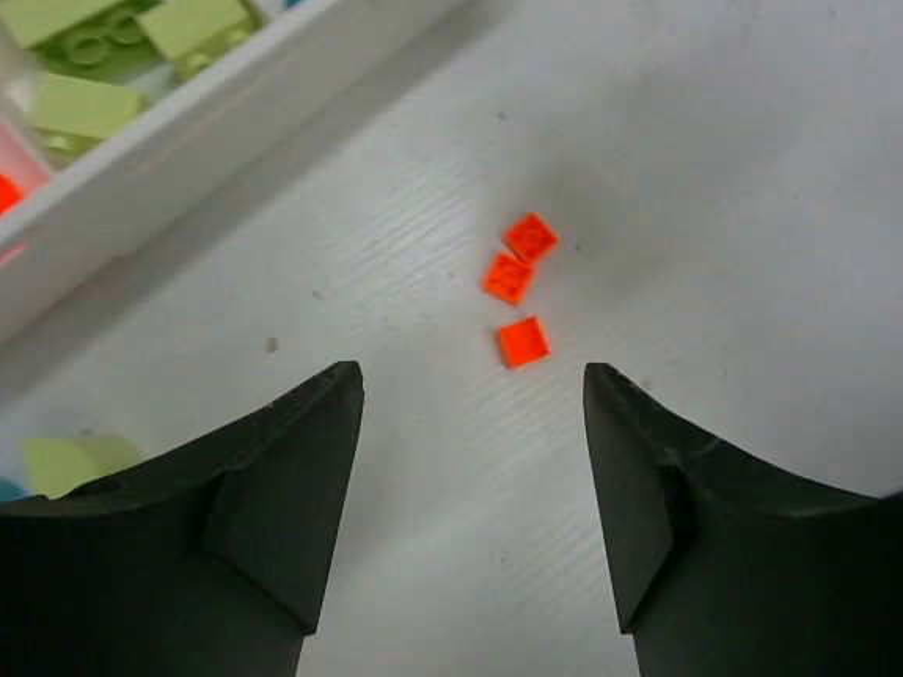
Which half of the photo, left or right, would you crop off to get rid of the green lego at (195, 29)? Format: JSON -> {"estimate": "left"}
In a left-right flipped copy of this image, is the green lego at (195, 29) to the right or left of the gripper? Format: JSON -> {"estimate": "right"}
